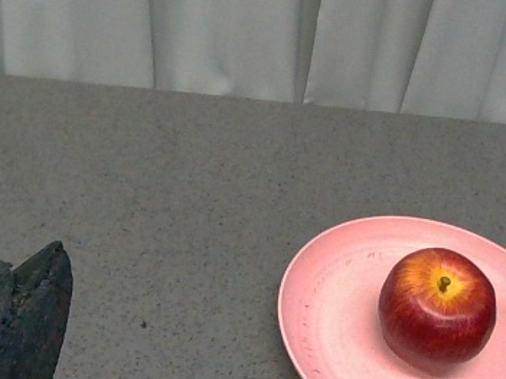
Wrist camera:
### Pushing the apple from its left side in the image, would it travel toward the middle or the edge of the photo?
the edge

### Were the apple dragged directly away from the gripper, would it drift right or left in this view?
right

